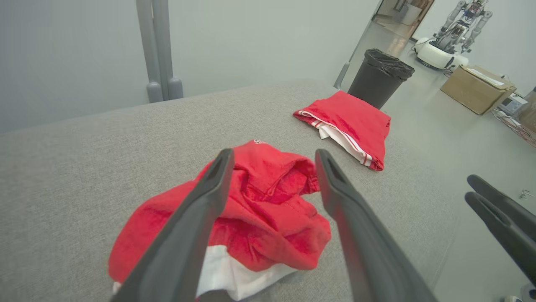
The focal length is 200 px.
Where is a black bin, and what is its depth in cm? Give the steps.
Position in the image: (379, 75)
Edges: (359, 68), (397, 88)
Apparent size = √((397 − 359)² + (88 − 68)²) = 43 px
Actual size ≈ 24.2 cm
Distance from the camera = focal length × actual size ÷ apparent size = 200 × 24.2 ÷ 43 = 112.6 cm
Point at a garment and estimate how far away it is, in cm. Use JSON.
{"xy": [268, 201], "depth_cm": 17.0}
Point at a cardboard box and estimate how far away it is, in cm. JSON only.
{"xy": [475, 85], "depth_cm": 178.3}
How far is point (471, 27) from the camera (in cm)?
229.8
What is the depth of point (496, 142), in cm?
154.0
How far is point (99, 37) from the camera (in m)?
0.46
